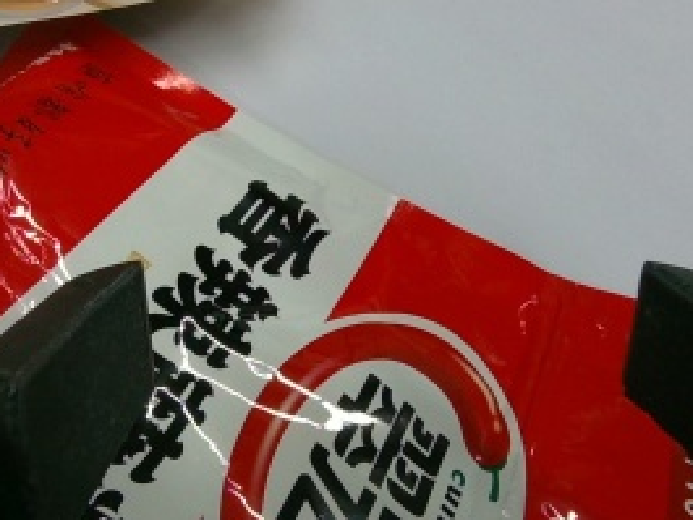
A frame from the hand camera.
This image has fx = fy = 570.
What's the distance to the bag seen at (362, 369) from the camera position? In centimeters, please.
13.9 cm
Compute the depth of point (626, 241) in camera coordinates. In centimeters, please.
18.8 cm
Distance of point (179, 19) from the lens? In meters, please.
0.198 m
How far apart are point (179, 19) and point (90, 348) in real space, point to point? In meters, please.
0.159 m
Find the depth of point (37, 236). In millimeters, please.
125 mm
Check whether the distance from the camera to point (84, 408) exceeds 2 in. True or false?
True
